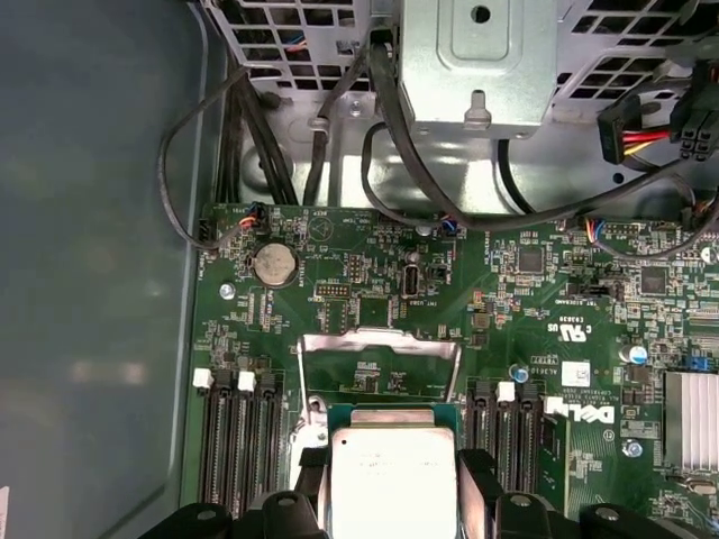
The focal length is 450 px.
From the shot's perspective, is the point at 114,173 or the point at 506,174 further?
the point at 506,174

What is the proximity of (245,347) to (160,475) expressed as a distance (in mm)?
66

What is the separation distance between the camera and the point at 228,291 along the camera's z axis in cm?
21.7

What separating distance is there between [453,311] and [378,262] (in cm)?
4.3

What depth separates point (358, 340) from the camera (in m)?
0.214

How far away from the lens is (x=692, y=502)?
0.201 meters

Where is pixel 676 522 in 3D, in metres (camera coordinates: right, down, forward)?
(0.144, 0.112, 0.200)

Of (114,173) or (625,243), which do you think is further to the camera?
(625,243)

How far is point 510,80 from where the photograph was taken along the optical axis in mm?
137

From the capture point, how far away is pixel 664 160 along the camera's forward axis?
223 mm

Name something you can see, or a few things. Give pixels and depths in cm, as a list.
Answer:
- cpu cover (380,337): 21.3 cm
- green motherboard (506,282): 21.3 cm

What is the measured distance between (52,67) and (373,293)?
147 millimetres

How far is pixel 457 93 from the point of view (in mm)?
137

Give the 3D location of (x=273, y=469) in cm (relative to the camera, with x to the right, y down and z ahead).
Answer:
(-4.1, 9.2, 20.9)

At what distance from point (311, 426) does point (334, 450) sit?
63 millimetres

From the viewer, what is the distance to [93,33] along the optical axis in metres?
0.137

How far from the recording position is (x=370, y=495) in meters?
0.144
